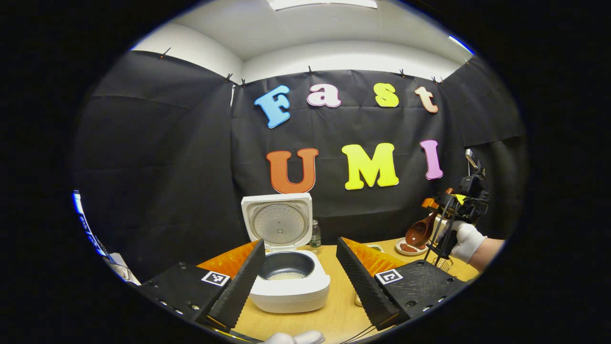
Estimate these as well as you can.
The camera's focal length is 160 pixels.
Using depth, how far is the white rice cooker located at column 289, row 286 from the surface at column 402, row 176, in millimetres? 828 millimetres
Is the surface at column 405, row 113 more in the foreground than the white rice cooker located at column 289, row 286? no
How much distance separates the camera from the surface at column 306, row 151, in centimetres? 86.5 centimetres
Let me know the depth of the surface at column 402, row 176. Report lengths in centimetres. 75.4 centimetres
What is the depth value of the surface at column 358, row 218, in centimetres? 77.7 centimetres
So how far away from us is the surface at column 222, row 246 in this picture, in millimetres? 713 millimetres
